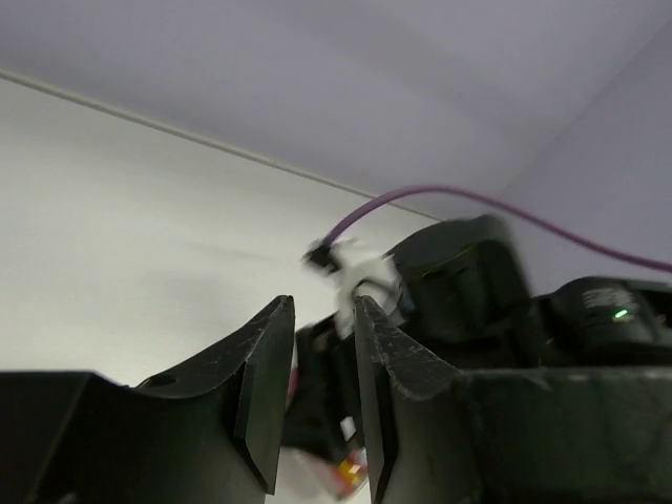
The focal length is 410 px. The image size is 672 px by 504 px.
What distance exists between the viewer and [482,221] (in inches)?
8.73

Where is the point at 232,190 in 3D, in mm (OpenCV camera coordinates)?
(-154, -98, 597)

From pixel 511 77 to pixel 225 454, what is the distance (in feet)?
2.791

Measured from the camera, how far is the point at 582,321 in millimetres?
226

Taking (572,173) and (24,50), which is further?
(572,173)

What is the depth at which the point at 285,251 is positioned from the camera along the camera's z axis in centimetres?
56.4

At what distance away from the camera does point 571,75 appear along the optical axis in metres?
0.783

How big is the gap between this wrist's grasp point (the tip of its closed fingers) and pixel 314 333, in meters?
0.139

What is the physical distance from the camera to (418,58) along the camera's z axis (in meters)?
0.680

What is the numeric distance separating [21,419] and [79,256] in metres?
0.425

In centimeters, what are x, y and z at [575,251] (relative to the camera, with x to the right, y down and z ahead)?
(47.1, -1.3, 81.1)

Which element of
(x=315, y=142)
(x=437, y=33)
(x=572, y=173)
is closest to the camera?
(x=437, y=33)

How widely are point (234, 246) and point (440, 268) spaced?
0.357 m

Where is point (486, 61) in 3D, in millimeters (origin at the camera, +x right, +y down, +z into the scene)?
(260, -345, 715)

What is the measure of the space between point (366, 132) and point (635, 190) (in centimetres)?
50.1

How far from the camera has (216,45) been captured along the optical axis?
0.585 meters

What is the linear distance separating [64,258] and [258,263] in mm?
208

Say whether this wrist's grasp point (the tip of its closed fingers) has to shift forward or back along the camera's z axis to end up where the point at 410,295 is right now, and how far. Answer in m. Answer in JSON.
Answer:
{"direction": "forward", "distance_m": 0.077}

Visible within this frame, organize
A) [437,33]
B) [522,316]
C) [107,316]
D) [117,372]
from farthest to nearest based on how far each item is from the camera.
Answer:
[437,33], [107,316], [117,372], [522,316]

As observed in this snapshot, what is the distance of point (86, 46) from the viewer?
0.544 m

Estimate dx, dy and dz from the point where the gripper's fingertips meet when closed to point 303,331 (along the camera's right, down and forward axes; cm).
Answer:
(-1.8, 3.5, 13.7)

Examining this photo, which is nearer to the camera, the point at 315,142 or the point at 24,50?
the point at 24,50

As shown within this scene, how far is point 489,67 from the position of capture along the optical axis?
728 millimetres

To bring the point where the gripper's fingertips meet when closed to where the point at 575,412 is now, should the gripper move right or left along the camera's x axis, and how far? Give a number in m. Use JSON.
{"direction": "right", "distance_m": 0.024}

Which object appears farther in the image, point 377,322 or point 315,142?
point 315,142

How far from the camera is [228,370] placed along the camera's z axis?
8.0 cm

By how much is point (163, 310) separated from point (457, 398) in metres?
0.411
